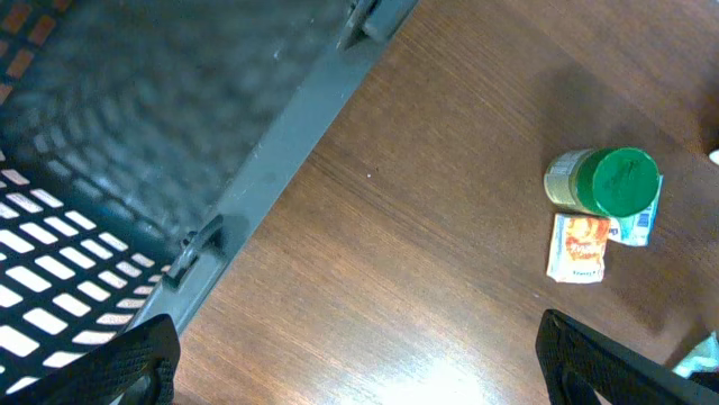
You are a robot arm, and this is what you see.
line length the surface at (44, 25) to the surface at (560, 348) (m)	0.461
distance between the surface at (664, 217) and the surface at (389, 122) (m)	0.352
closer one (the surface at (560, 348), the surface at (362, 317))	surface at (560, 348)
dist the surface at (362, 317) to the surface at (406, 313) (m)	0.052
camera depth of the surface at (406, 313) (m)	0.427
